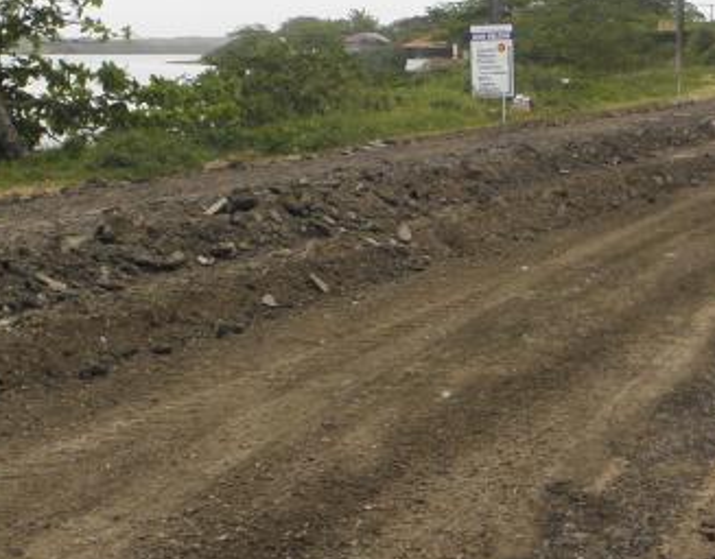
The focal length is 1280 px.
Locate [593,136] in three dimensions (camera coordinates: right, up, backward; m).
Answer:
(4.02, 2.45, -22.08)

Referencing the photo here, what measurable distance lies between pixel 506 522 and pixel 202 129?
51.8 feet

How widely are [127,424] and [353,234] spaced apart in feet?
18.5

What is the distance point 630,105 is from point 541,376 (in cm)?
2710

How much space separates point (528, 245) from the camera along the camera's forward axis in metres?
13.7

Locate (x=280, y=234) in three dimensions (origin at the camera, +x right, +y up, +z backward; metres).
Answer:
(-0.73, 0.43, -12.21)

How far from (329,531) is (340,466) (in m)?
0.84

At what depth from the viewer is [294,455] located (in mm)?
6804

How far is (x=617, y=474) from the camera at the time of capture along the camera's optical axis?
676 centimetres

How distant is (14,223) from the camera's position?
39.6ft

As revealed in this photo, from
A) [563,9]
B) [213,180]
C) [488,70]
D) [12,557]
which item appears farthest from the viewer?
[563,9]

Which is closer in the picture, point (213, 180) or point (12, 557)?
point (12, 557)

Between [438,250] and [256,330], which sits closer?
[256,330]

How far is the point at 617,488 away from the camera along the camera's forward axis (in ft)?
21.5

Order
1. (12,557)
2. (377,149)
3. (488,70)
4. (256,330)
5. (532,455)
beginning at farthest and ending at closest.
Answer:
(488,70) → (377,149) → (256,330) → (532,455) → (12,557)

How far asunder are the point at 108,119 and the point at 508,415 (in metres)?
14.2

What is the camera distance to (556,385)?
27.5ft

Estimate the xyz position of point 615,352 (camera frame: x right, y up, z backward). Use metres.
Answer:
(1.84, -0.52, -9.27)

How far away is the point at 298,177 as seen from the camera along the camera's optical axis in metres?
15.4

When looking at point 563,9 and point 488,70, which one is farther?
point 563,9

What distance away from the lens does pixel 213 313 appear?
32.1 feet

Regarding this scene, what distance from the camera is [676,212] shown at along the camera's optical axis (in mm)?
16329

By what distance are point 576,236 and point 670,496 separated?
803cm
